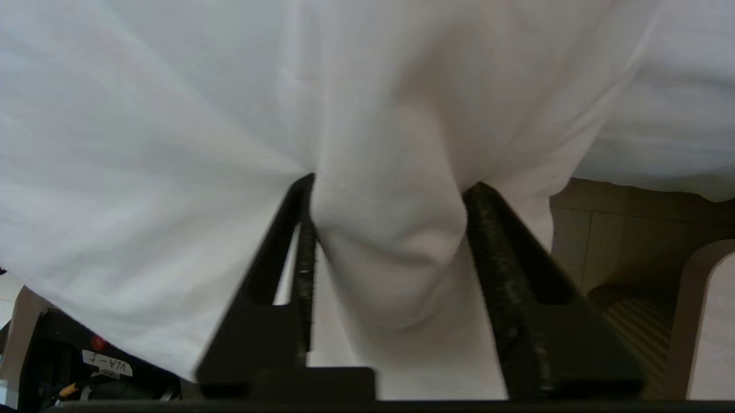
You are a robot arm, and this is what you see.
* **distance camera to the spot at pixel (251, 195):** 15.6 centimetres.
* **camera depth of the spot at pixel (221, 243):** 16.4 centimetres.
* **depth at the spot at pixel (173, 159):** 15.7 centimetres.
* **range to the spot at pixel (141, 47):** 14.2 centimetres.
